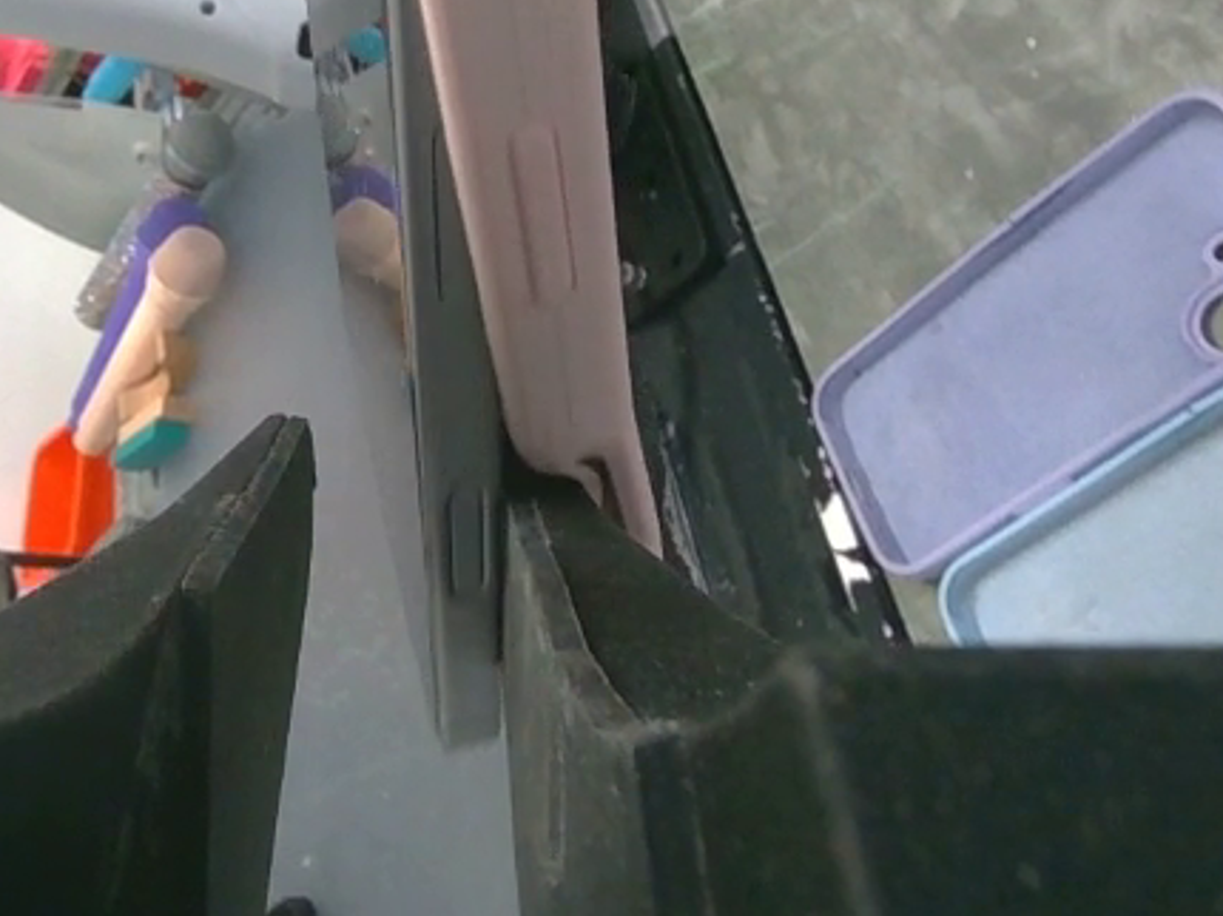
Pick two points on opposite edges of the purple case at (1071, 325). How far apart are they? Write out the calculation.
Physical size ≈ 7.2 cm
Edge pixels: (1005, 223), (1140, 431)
Size in pixels = √((1140 − 1005)² + (431 − 223)²) = 248 px
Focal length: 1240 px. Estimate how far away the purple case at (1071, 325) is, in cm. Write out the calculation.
Depth = focal length × physical size ÷ size in pixels = 1240 × 7.2 ÷ 248 = 36.0 cm
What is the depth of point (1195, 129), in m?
0.333
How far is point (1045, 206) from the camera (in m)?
0.359
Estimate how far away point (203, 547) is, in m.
0.100
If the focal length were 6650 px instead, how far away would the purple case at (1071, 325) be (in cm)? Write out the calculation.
Depth = focal length × physical size ÷ size in pixels = 6650 × 7.2 ÷ 248 = 193.1 cm
